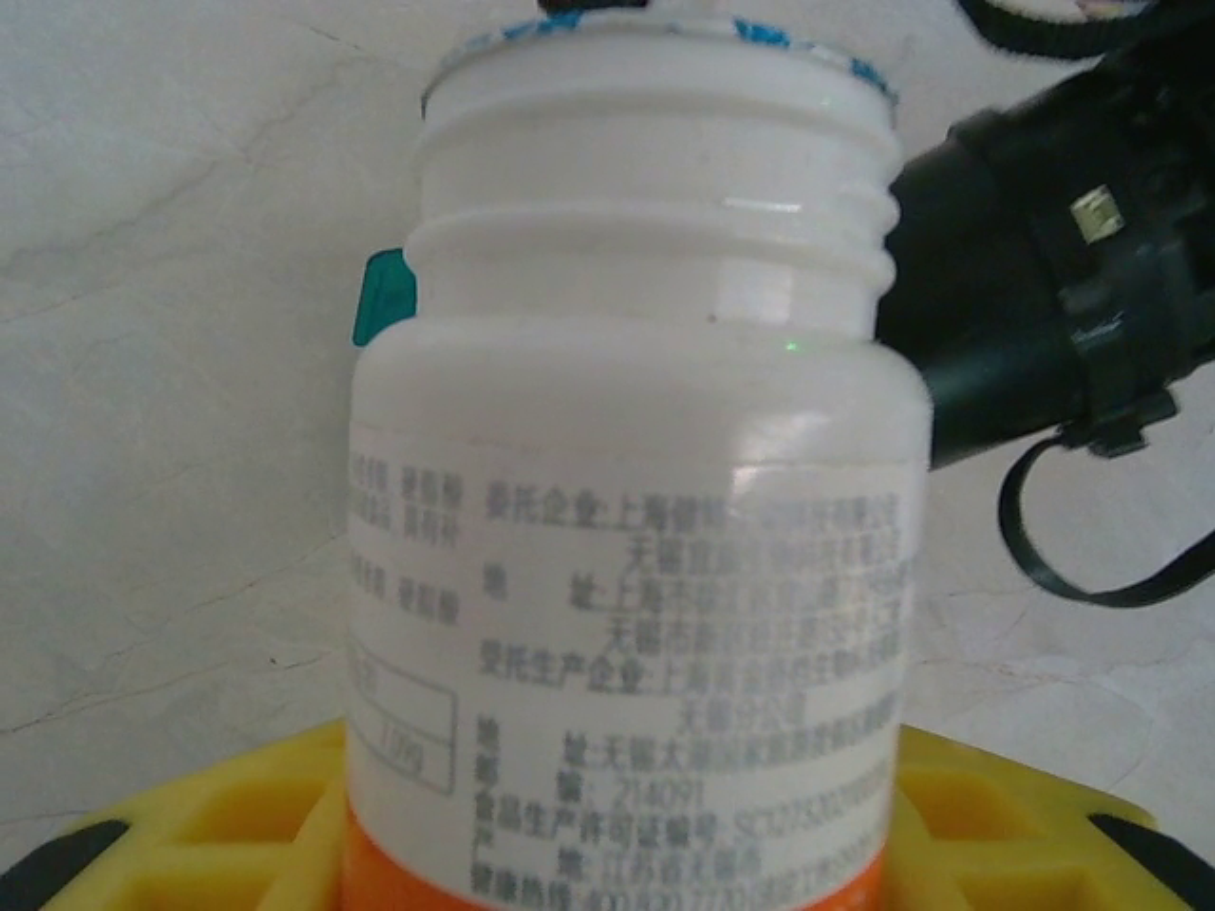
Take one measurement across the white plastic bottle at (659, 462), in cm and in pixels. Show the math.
Actual size ≈ 4.5 cm
Edges: (351, 458), (924, 467)
Size in the image = √((924 - 351)² + (467 - 458)²) = 573 px
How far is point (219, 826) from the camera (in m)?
0.066
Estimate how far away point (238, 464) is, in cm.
19.4
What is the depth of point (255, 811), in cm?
6.8
